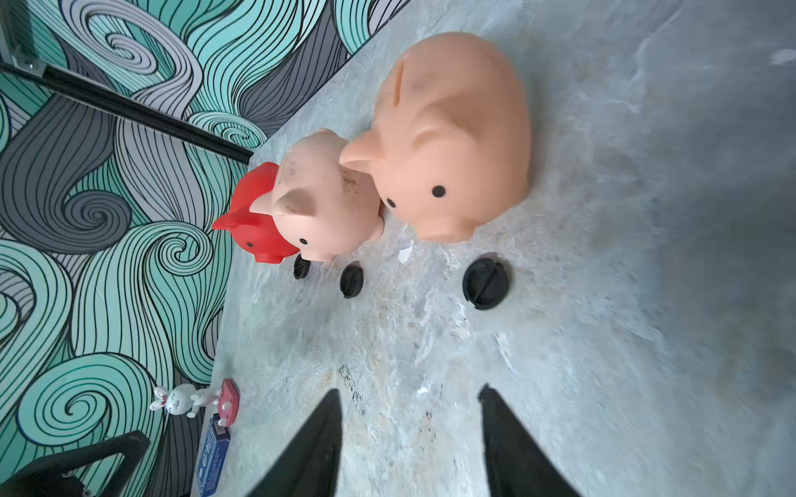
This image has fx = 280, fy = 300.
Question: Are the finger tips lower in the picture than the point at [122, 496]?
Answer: no

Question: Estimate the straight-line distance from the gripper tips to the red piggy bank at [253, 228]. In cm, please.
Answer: 30.0

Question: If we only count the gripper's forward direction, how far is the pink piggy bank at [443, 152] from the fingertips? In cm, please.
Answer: 8.3

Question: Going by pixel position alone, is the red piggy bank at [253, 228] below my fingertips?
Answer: no

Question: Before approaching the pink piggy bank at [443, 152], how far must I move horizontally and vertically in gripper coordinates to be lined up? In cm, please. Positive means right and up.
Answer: (1.8, 6.4)

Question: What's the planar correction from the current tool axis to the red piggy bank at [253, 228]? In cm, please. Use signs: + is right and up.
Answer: (-18.0, -4.1)

